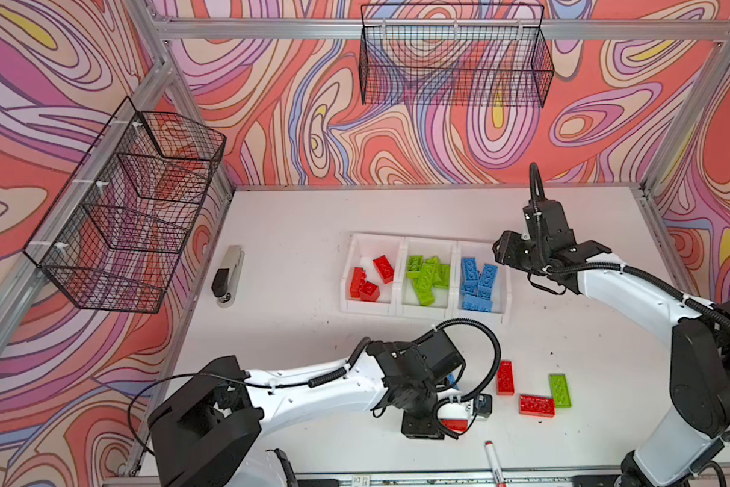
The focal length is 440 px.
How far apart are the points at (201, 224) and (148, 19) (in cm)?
48.3
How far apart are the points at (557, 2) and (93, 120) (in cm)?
91.2
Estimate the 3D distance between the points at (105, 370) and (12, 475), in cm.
20.8
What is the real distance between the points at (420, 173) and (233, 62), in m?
0.543
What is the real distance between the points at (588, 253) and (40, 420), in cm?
85.1
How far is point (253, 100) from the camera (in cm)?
107.0
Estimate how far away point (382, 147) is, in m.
1.182
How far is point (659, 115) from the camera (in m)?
1.118
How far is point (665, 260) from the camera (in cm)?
111.3
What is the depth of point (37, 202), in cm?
65.4
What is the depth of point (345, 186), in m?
1.273
